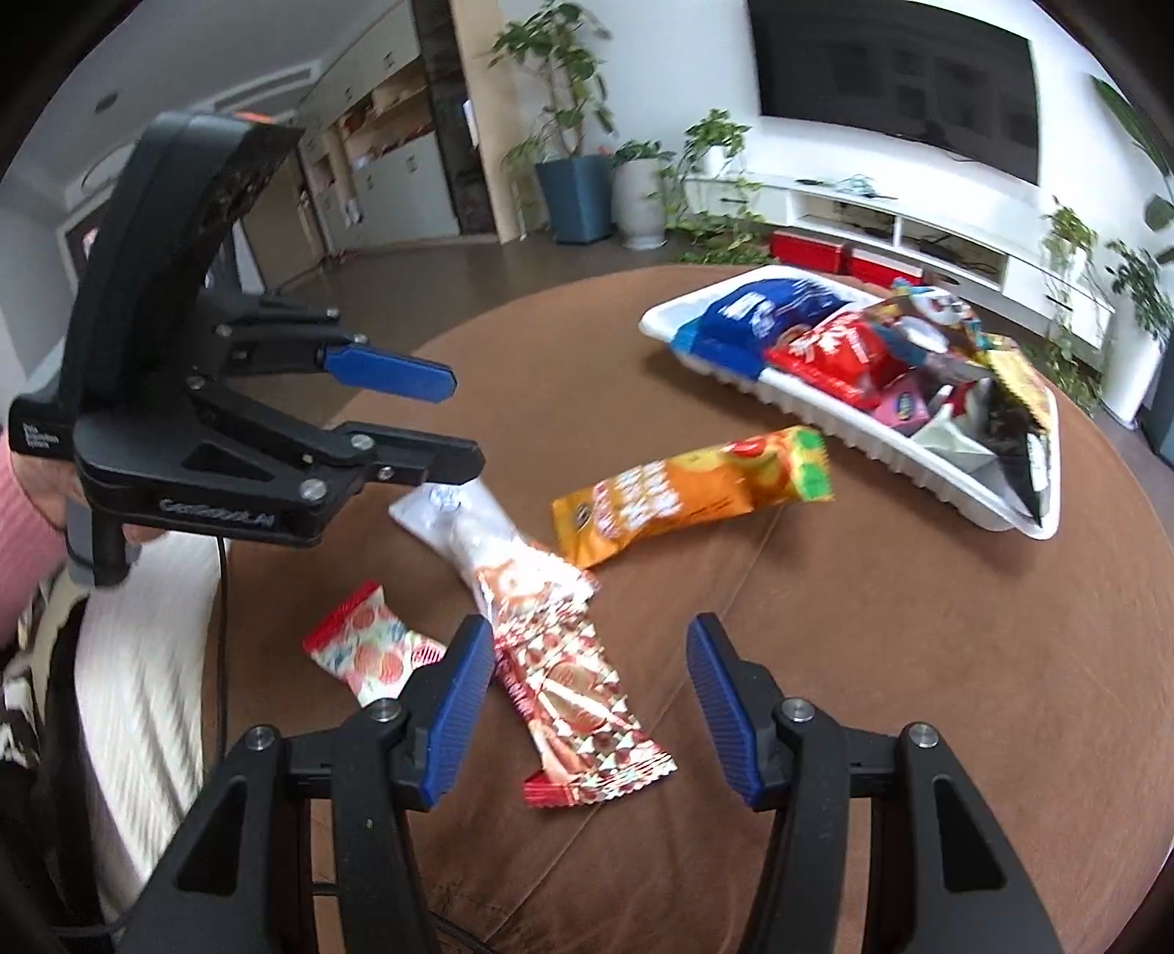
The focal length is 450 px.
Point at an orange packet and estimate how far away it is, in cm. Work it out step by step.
Position in the image: (735, 478)
Edge pixels: (680, 455), (699, 523)
Size in pixels = sqrt((699 - 680)**2 + (523 - 455)**2) = 71 px
Real size ~ 2.7 cm
Distance from the camera = focal length * real size / size in pixels = 450 * 2.7 / 71 = 17.1 cm
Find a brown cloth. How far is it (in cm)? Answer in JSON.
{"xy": [886, 610], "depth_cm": 14.3}
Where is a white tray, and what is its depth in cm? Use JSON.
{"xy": [902, 459], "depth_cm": 18.3}
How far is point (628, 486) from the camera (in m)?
0.18
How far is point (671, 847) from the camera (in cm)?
10.4
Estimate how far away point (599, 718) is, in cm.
13.2
